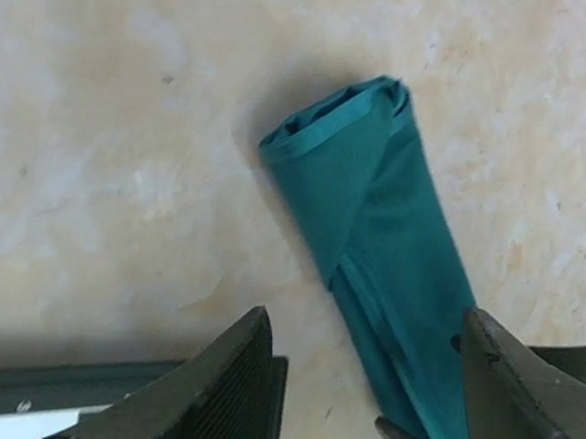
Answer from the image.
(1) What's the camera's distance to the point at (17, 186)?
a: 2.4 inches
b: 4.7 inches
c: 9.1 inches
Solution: c
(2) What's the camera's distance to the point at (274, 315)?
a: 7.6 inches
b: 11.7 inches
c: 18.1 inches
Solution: b
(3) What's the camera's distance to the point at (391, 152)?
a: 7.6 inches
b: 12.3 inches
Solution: b
